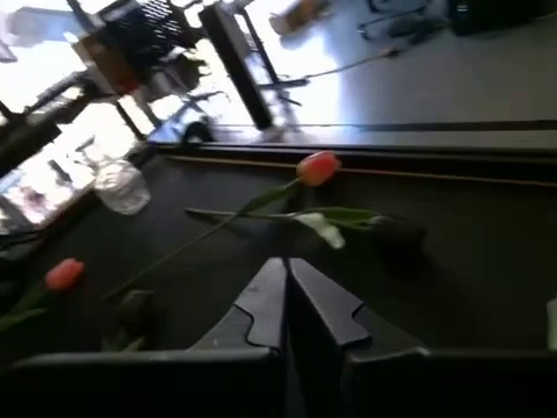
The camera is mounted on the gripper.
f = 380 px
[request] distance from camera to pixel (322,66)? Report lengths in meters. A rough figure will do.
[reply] 3.6 meters.
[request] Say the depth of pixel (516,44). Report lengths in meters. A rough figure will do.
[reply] 2.4 meters.
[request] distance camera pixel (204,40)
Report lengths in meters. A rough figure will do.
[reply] 2.7 meters.
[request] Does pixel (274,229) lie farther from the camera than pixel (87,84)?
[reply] No.
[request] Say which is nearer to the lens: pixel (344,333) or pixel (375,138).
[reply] Pixel (344,333).
